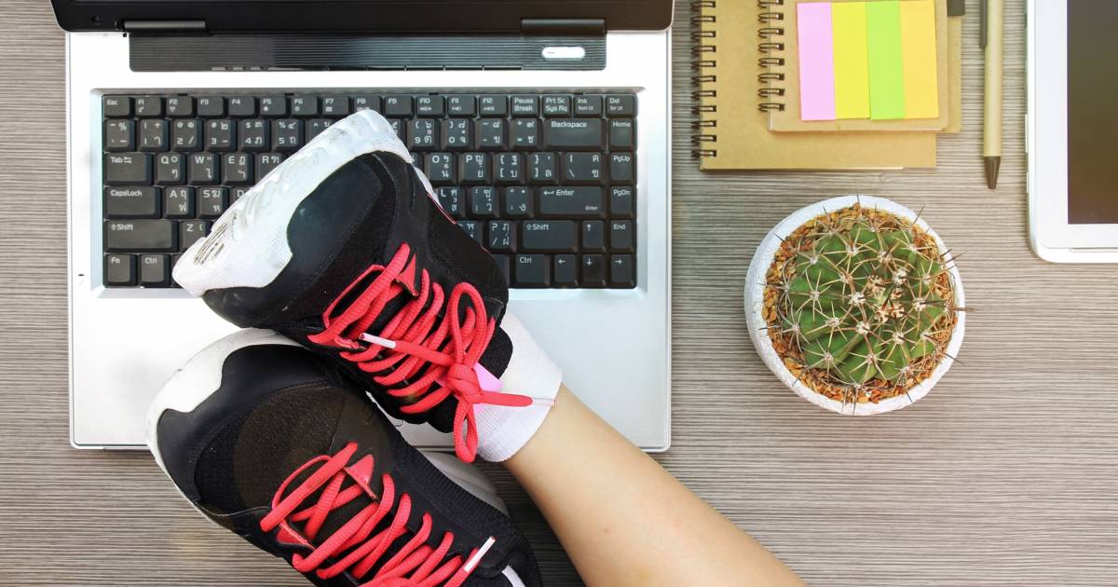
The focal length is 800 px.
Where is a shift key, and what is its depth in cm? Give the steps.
Location: (140, 236)
Edges: (105, 236), (174, 236)
Size in the image = 174 − 105 = 69 px
Actual size ≈ 3.8 cm
Depth = focal length × actual size / size in the image = 800 × 3.8 / 69 = 44.1 cm
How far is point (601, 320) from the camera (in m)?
0.448
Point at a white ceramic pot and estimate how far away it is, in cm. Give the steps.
Location: (759, 303)
Edges: (770, 231), (918, 397)
Size in the image = √((918 − 770)² + (397 − 231)²) = 222 px
Actual size ≈ 11.9 cm
Depth = focal length × actual size / size in the image = 800 × 11.9 / 222 = 42.9 cm
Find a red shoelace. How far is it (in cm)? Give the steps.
Location: (419, 343)
Edges: (352, 283), (522, 406)
Size in the image = √((522 − 352)² + (406 − 283)²) = 210 px
Actual size ≈ 11.4 cm
Depth = focal length × actual size / size in the image = 800 × 11.4 / 210 = 43.4 cm
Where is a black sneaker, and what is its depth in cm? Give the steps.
Location: (373, 281)
Edges: (248, 191), (543, 413)
Size in the image = √((543 − 248)² + (413 − 191)²) = 369 px
Actual size ≈ 19.5 cm
Depth = focal length × actual size / size in the image = 800 × 19.5 / 369 = 42.3 cm
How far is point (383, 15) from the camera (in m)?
0.439
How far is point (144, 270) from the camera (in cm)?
44.1
